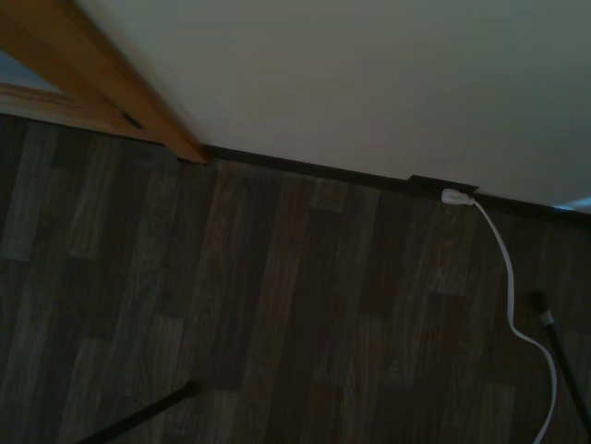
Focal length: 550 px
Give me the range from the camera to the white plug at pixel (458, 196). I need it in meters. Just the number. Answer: 0.979
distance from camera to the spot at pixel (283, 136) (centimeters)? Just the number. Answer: 83.4
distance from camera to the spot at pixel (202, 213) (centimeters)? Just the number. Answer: 109.9
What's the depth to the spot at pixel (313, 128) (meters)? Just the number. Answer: 0.757
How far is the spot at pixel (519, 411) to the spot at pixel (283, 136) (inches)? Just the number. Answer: 28.2
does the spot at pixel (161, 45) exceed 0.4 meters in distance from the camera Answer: Yes
